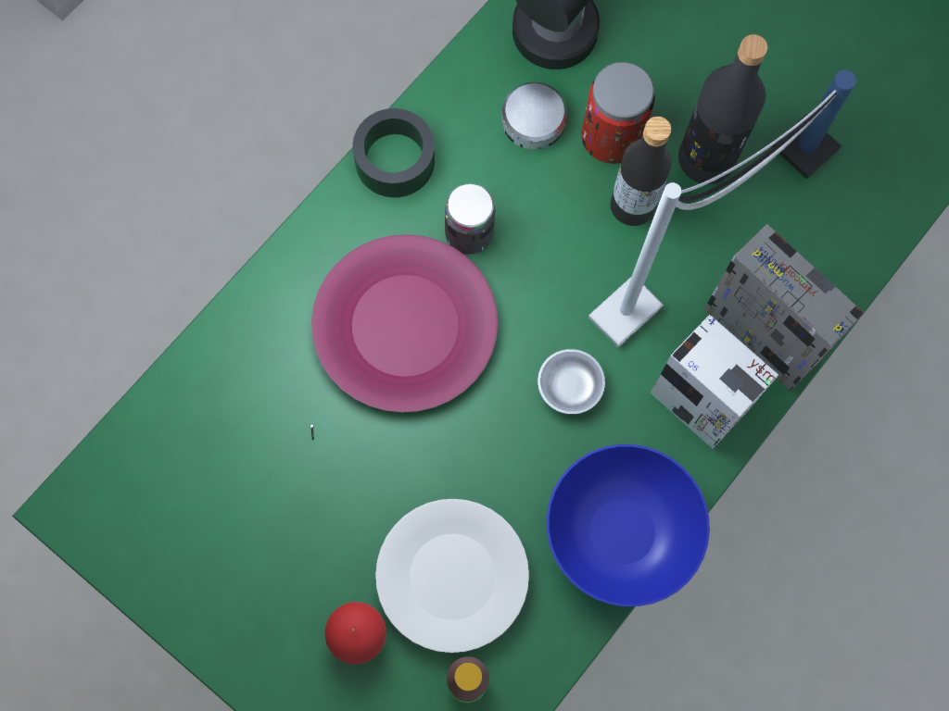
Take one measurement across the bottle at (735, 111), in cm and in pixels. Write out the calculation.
True span ≈ 7.3 cm
Opposite edges: (700, 95), (755, 121)
Span in pixels = √((755 − 700)² + (121 − 95)²) = 61 px
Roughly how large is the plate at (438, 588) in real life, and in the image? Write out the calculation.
True span ≈ 18.2 cm
Opposite edges: (398, 629), (506, 521)
Span in pixels = √((506 − 398)² + (629 − 521)²) = 153 px
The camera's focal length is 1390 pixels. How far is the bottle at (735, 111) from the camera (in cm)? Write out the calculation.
Depth = focal length × true span ÷ span in pixels = 1390 × 7.3 ÷ 61 = 166.3 cm
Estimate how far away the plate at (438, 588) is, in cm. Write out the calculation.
Depth = focal length × true span ÷ span in pixels = 1390 × 18.2 ÷ 153 = 165.3 cm
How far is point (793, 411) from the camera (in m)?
2.725
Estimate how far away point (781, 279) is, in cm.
157.9
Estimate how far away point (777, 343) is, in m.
1.672
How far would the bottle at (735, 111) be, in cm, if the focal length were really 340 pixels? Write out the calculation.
Depth = focal length × true span ÷ span in pixels = 340 × 7.3 ÷ 61 = 40.7 cm
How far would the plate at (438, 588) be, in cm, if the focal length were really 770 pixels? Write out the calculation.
Depth = focal length × true span ÷ span in pixels = 770 × 18.2 ÷ 153 = 91.6 cm
